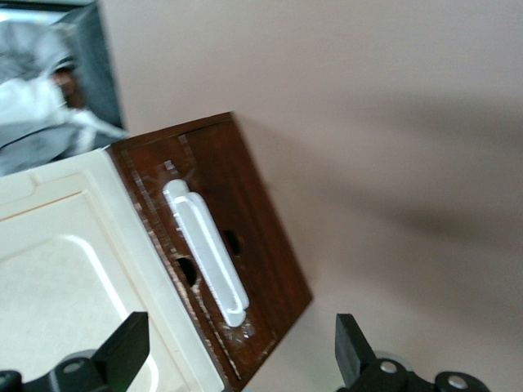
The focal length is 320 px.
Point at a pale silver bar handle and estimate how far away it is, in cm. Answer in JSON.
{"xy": [188, 206], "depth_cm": 39.1}
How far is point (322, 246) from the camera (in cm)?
51.3
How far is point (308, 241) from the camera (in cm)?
52.6
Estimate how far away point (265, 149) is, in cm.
49.8
